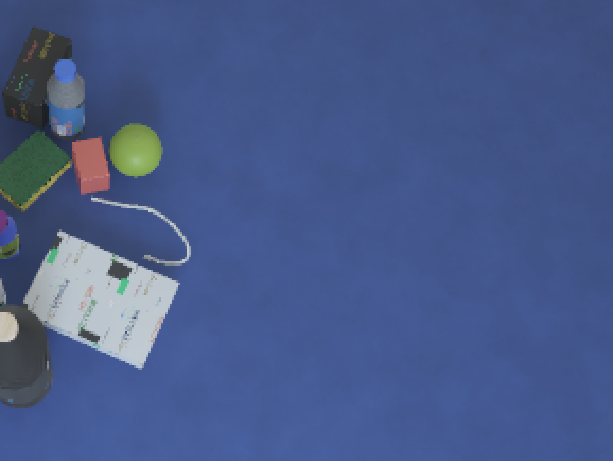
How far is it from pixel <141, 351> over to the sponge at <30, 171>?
0.32 meters
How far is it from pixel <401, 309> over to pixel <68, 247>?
0.51 meters
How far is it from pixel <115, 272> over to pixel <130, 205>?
0.12 meters
